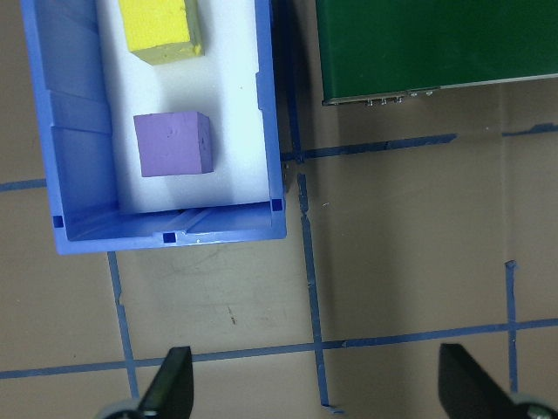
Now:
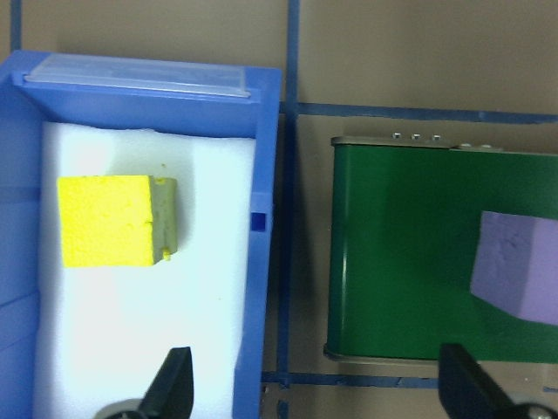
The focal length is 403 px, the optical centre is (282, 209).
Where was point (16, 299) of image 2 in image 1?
[95, 99]
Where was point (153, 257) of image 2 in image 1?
[189, 35]
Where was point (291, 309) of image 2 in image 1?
[297, 100]
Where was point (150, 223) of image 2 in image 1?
[184, 9]
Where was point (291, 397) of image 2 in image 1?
[306, 169]
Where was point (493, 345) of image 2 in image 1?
[445, 73]
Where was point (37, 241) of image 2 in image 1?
[100, 63]
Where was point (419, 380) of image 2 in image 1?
[403, 141]
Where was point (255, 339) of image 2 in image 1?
[269, 57]
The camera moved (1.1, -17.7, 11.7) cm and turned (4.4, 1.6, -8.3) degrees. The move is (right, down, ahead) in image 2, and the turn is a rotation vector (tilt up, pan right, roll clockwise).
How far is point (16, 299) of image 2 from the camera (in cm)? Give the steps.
In image 1: (95, 99)
Lens distortion: small
Without the rotation = (95, 99) rotated by (-4.4, -1.6, 8.3) degrees = (101, 104)
Shift in y = 104 − 299 = -195 px
Pixels from centre = 104 − 209 = -105 px
Depth = (focal length × move down − pixels from centre × move ahead) / shift = (403 × (-17.7) − (-105) × 11.7) / (-195) = (-7133.1 − (-1228.5)) / (-195) = -5904.6 / (-195) = 30.3 cm
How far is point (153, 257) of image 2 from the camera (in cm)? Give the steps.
In image 1: (189, 35)
Lens distortion: small
Without the rotation = (189, 35) rotated by (-4.4, -1.6, 8.3) degrees = (203, 58)
Shift in y = 58 − 257 = -199 px
Pixels from centre = 58 − 209 = -151 px
Depth = (focal length × move down − pixels from centre × move ahead) / shift = (403 × (-17.7) − (-151) × 11.7) / (-199) = (-7133.1 − (-1766.7)) / (-199) = -5366.4 / (-199) = 27.0 cm
